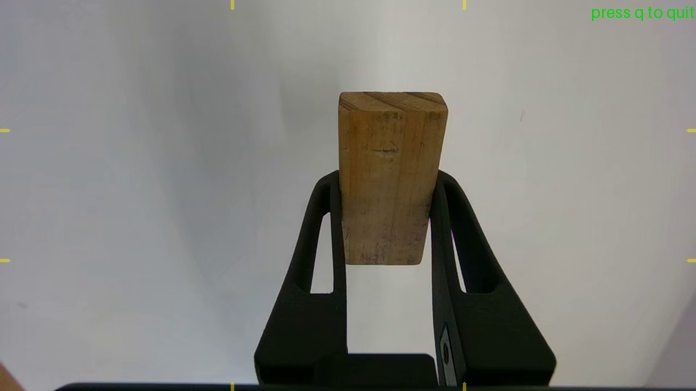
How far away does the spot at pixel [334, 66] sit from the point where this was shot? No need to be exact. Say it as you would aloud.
Nine inches
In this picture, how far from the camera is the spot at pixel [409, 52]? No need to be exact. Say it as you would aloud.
Nine inches
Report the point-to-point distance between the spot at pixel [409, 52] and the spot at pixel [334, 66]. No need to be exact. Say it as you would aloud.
Two inches
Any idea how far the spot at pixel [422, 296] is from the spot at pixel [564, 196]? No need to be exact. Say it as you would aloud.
Six inches
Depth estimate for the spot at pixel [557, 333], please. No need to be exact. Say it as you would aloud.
Sixteen inches
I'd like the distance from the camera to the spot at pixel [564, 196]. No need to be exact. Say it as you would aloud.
Twelve inches
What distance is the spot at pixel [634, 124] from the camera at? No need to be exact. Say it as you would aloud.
Twelve inches
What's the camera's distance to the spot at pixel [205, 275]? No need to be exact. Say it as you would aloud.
Eleven inches
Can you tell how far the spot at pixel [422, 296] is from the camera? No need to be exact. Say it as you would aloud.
Thirteen inches
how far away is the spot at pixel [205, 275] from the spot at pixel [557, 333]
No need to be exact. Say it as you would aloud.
Fifteen inches
